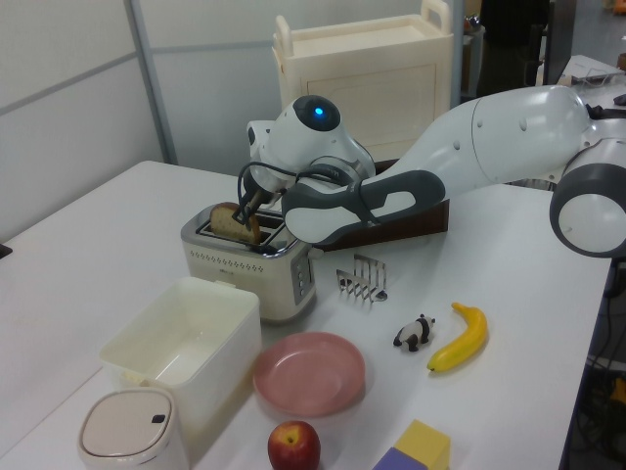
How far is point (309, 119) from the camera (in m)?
0.844
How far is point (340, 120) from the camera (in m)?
0.867
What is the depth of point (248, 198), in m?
1.029
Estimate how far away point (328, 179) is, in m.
0.857
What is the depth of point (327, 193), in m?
0.829
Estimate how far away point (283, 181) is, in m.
0.949
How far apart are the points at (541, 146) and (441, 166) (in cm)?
11.9
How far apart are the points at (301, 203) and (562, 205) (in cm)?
34.9
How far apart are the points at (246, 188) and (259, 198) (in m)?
0.028
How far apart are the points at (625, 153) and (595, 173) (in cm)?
5.3
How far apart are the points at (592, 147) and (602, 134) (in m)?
0.021
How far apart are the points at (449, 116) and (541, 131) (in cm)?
12.4
